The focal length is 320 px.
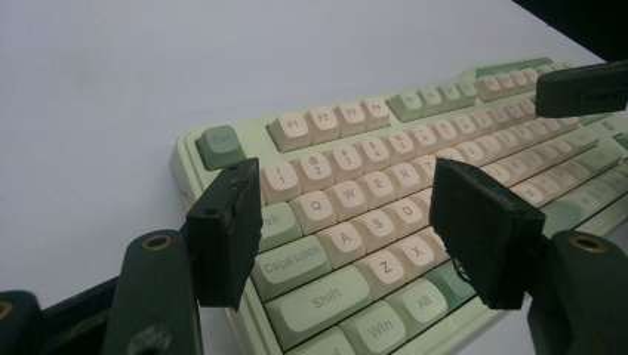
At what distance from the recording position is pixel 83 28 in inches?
9.38

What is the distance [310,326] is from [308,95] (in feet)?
0.584

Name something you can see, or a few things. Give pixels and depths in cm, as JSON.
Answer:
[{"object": "Tab-to-X keys", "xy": [348, 237], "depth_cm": 14.1}]

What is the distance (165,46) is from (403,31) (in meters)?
0.248

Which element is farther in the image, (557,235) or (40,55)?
(40,55)

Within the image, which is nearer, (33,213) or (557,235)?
(557,235)

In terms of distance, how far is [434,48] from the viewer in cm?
34.8

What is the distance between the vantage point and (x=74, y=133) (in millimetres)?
180

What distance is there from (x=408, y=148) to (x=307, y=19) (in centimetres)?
21.0

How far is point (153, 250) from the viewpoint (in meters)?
0.066

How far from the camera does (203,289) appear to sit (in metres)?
0.073

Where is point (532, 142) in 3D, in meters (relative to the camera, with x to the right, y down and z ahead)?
(0.154, -0.025, 0.225)

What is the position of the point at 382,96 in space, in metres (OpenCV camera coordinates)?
(0.046, -0.054, 0.213)

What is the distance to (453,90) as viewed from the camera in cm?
22.3

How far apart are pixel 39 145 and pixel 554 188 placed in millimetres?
296

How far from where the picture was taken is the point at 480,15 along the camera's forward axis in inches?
17.48

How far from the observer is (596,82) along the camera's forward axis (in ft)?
0.559

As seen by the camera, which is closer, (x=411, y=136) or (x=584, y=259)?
(x=584, y=259)
